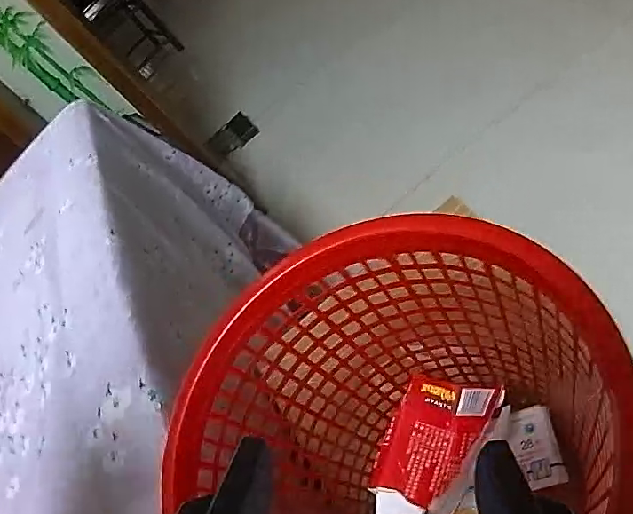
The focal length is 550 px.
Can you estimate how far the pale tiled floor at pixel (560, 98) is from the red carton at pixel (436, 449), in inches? 49.1in
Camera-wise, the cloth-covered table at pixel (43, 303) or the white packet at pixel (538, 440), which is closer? the white packet
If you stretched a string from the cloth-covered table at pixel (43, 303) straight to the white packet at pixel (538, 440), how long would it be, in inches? 16.9in
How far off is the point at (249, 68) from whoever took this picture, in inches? 86.5in
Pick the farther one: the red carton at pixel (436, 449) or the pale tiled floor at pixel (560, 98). the pale tiled floor
